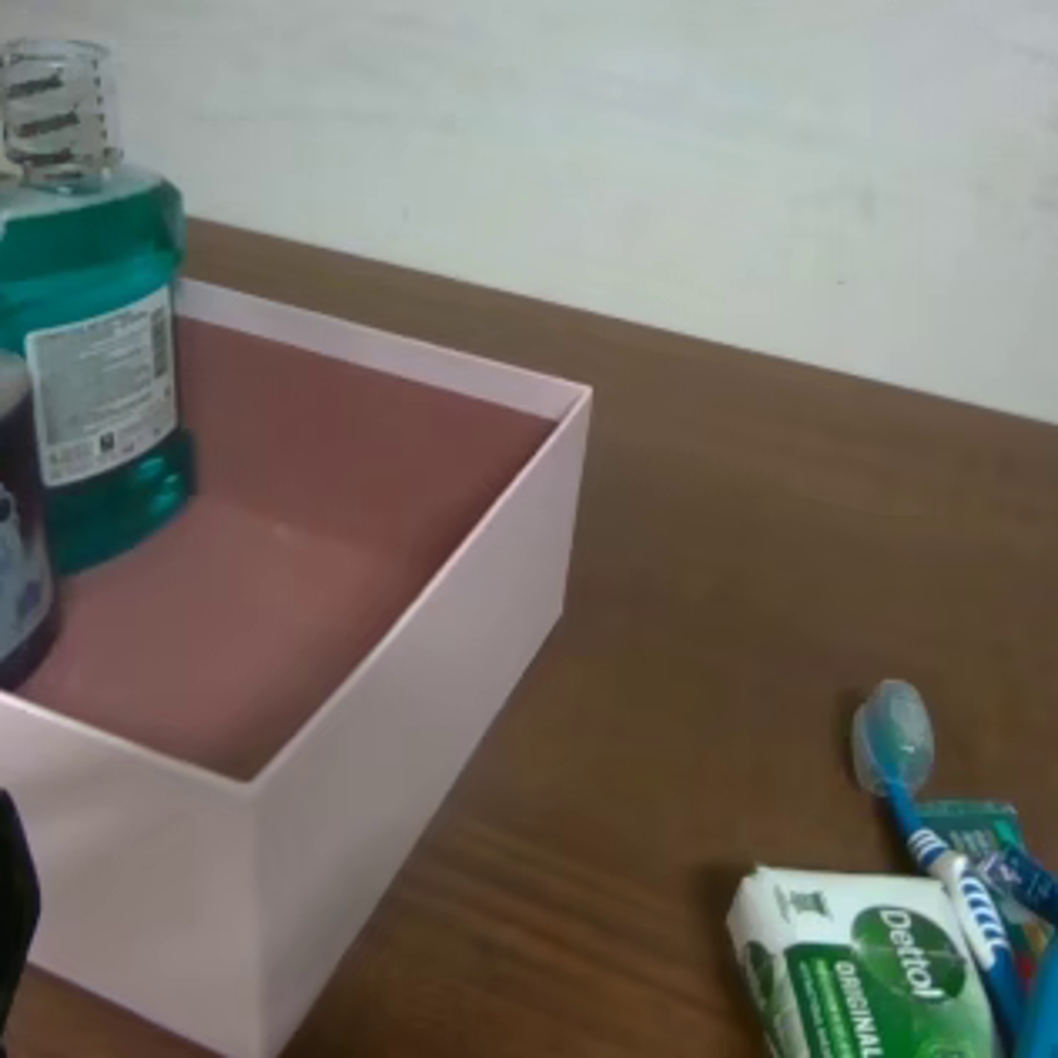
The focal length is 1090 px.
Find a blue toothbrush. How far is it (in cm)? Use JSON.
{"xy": [892, 734], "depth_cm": 32.8}
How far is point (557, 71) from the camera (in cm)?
59.4
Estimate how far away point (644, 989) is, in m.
0.27
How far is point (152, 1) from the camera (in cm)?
65.8
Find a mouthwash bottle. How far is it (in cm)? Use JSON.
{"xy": [68, 236], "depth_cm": 32.4}
